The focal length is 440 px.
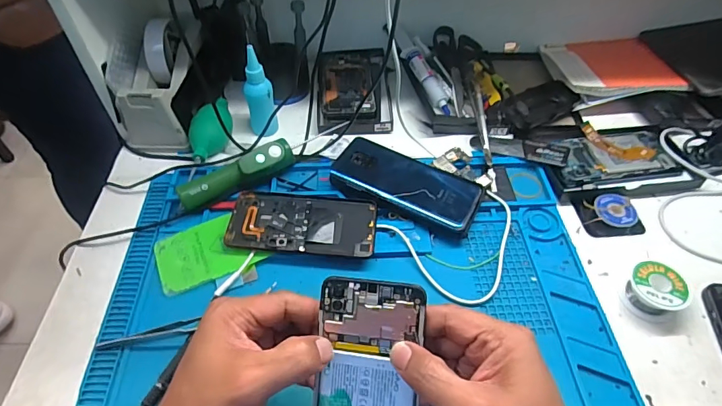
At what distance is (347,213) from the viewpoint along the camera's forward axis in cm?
48.4

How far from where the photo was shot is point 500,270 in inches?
17.67

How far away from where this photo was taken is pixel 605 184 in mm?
525

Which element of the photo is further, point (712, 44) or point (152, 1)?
point (712, 44)

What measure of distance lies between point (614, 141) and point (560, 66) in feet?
0.458

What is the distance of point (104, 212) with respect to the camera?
0.496m

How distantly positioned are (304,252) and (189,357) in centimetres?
18.5

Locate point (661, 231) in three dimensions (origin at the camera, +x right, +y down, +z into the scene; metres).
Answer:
(0.341, 0.032, 0.505)

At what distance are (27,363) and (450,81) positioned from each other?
0.567 meters

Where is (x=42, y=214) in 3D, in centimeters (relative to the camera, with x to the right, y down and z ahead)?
(-105.0, 3.8, 142.4)

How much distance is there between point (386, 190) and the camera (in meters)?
0.484

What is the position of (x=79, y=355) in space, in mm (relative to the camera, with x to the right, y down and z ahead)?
(-256, 139, 395)

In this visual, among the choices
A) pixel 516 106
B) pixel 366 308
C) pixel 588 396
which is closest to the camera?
pixel 366 308

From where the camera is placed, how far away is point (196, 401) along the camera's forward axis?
0.265m

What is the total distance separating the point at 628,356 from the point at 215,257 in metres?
0.409

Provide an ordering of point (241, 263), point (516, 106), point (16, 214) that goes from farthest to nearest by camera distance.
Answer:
point (16, 214), point (516, 106), point (241, 263)

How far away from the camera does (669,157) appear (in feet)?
1.798

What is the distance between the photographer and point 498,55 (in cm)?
70.5

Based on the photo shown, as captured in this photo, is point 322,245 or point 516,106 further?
point 516,106

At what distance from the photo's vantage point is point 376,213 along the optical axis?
48.6cm

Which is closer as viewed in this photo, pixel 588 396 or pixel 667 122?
pixel 588 396

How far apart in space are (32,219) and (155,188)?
3.992 ft

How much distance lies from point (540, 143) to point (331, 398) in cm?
41.1
